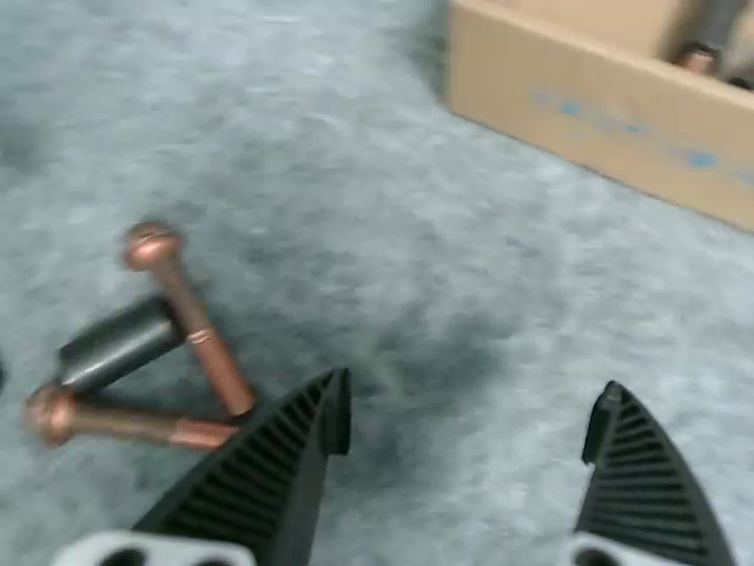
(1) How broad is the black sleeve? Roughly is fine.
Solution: 2 centimetres.
